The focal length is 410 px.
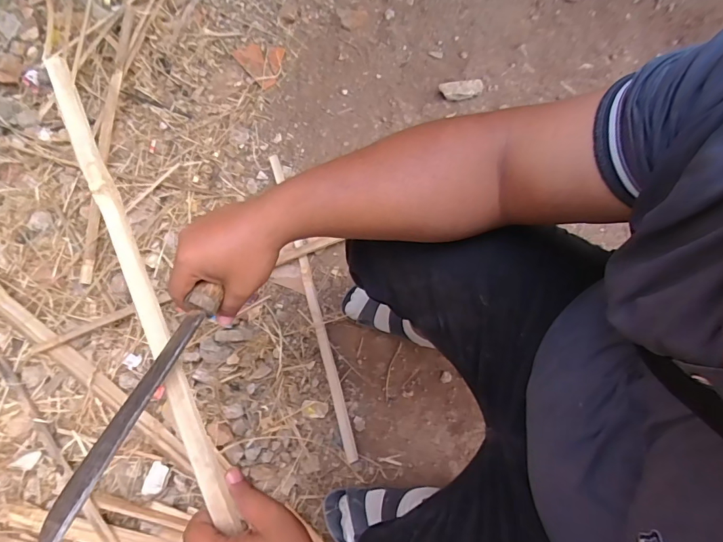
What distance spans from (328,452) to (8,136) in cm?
106.9

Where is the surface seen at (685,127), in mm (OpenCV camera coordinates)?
(191, -85, 242)

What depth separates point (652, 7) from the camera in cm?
102.0

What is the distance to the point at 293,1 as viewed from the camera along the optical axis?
114.4 cm

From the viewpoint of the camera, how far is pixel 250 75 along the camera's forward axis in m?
1.067

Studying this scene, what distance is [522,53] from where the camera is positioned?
1008mm

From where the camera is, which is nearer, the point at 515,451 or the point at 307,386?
the point at 515,451

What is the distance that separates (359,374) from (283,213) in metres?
0.538

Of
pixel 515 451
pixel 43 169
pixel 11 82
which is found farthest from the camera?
pixel 11 82

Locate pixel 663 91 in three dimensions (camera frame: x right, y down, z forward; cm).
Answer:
(19.3, -11.5, 26.3)

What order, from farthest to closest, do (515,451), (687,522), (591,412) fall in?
1. (515,451)
2. (591,412)
3. (687,522)

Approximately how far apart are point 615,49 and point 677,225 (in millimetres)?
991

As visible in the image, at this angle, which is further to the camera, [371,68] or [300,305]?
[371,68]

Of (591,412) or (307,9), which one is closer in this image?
(591,412)

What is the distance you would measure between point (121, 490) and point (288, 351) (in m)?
0.406

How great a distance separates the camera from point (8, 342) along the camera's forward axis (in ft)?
2.832

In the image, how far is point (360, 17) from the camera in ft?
3.630

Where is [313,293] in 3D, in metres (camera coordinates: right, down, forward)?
(-0.102, 0.048, 0.869)

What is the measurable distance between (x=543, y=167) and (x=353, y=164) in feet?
0.518

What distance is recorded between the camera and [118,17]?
1061 mm

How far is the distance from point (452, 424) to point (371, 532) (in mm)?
384

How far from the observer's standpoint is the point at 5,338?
0.869 m

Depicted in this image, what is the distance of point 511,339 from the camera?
43.1cm
